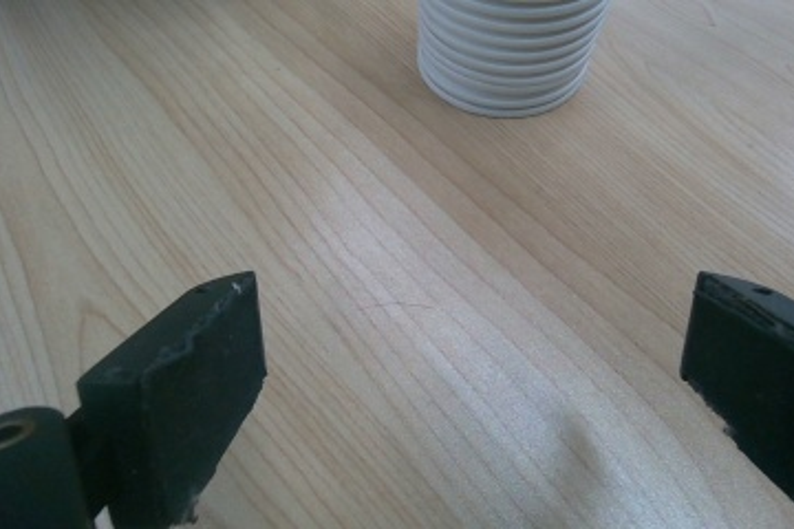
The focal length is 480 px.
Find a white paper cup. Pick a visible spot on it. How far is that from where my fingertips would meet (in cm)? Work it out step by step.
Where the fingertips would meet: at (467, 292), depth ≈ 11.2 cm
White paper cup: at (503, 49), depth ≈ 16.6 cm
Forward = object depth − fingertip depth = 16.6 − 11.2 = 5.4 cm
Right of the fingertips ≈ 1.7 cm
Down from the fingertips ≈ -8.1 cm
Straight-line distance = √(forward² + right² + down²) = √(5.4² + 1.7² + (-8.1)²) = 9.9 cm
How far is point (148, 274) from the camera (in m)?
0.154
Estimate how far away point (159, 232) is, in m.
0.162
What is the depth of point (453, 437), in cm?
12.9
